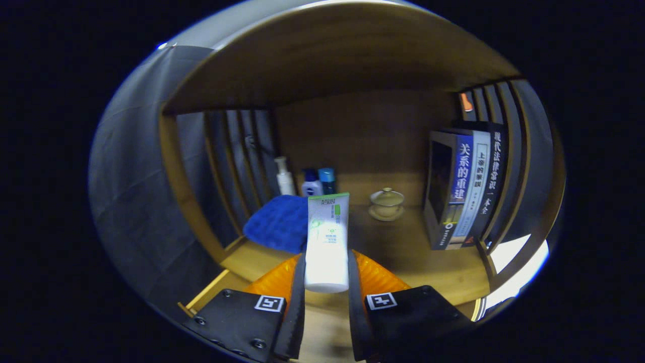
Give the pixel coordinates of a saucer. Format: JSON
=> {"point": [383, 219]}
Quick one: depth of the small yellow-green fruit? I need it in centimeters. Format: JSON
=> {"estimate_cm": null}
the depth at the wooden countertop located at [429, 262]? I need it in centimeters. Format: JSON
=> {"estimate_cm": 23.4}
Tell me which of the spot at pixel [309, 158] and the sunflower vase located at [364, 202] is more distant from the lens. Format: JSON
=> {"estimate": null}
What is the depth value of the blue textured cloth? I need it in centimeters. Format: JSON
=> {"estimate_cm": 33.7}
